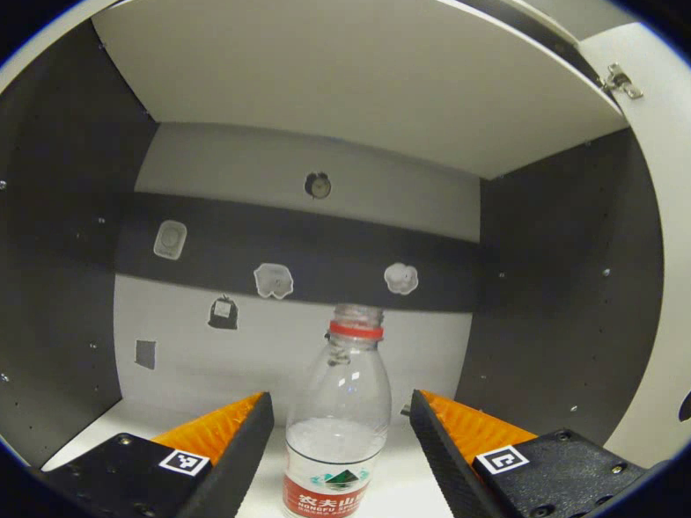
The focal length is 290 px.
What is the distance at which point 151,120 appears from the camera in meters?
0.26

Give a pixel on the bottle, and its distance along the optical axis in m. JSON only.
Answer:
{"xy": [338, 432], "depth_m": 0.126}

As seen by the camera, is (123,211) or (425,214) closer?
(123,211)

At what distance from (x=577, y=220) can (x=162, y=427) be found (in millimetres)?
559

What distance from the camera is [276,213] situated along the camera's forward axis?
31.5 cm

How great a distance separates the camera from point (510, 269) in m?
0.32

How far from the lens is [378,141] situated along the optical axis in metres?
0.33

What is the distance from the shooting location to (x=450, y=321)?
0.37 meters

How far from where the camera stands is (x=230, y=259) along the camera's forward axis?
30.0 cm

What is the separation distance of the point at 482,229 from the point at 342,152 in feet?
0.79

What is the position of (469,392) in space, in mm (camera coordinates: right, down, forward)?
(182, 222, 341)

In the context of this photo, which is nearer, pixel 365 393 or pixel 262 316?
pixel 365 393

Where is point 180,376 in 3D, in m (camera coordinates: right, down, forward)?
(-0.208, 0.169, 0.281)

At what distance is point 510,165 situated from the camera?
0.32 metres

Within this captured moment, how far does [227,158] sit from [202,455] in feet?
1.09

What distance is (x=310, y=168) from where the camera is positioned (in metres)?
0.33

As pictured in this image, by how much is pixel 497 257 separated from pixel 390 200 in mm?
174

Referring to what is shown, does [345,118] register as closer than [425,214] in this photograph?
Yes
